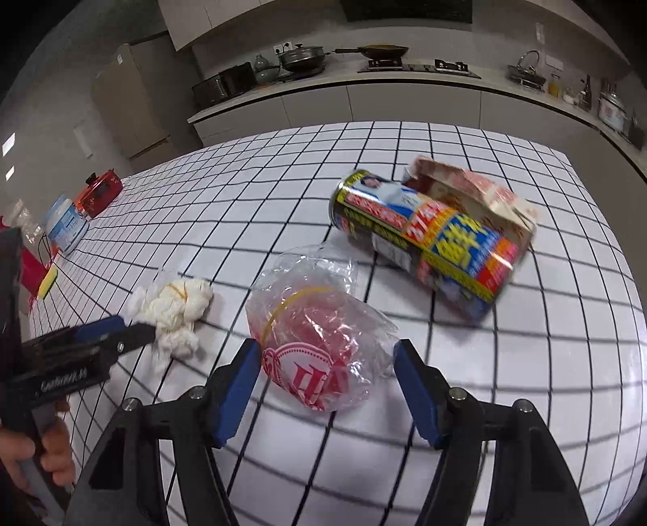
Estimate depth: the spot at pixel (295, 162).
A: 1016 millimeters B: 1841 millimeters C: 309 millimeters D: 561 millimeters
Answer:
C: 309 millimeters
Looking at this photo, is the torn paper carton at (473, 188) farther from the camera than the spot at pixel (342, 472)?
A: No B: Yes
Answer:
B: Yes
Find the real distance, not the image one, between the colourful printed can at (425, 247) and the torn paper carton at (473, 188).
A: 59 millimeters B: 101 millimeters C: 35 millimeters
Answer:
A: 59 millimeters
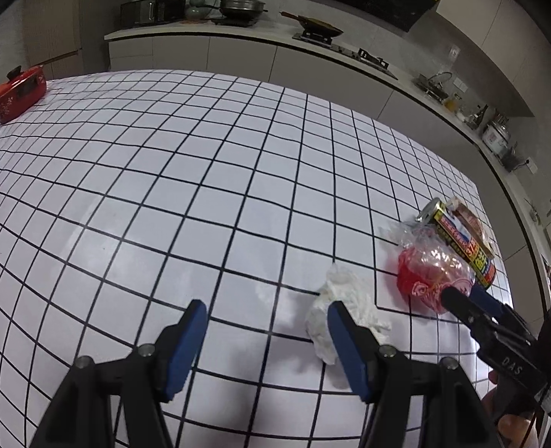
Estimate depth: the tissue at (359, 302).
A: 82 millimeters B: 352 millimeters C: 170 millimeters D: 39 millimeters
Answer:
C: 170 millimeters
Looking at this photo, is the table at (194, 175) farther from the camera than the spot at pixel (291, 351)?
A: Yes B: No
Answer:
A: Yes
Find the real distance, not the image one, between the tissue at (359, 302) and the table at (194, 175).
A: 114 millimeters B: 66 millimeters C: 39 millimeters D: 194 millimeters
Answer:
D: 194 millimeters
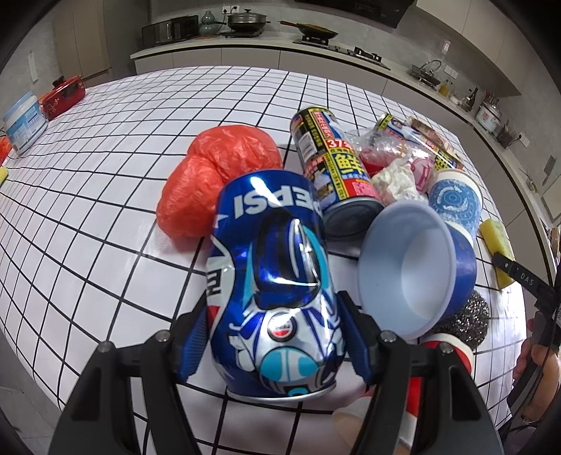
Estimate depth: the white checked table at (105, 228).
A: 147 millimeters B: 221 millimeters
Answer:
A: 147 millimeters
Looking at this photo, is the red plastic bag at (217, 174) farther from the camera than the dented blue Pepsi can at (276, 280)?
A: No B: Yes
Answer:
B: Yes
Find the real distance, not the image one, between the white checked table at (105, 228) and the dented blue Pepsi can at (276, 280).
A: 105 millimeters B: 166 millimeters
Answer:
B: 166 millimeters
